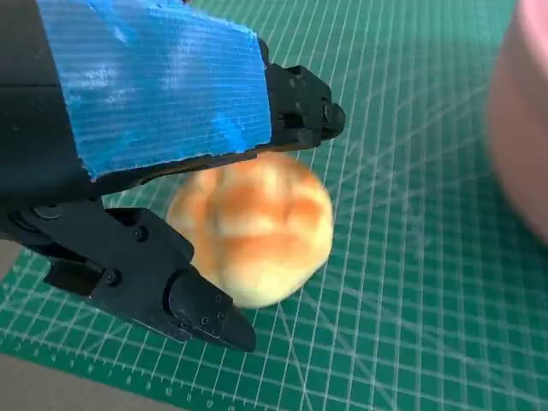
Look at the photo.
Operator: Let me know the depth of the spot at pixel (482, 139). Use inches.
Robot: ~8 in
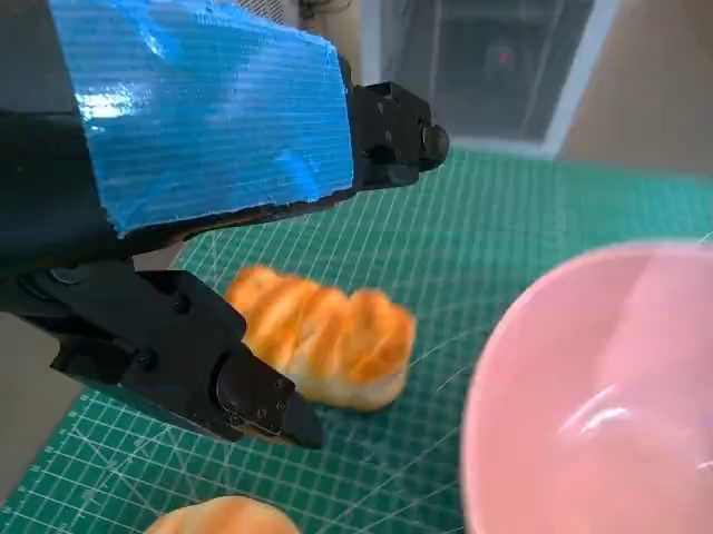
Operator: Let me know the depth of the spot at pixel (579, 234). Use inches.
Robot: ~12 in
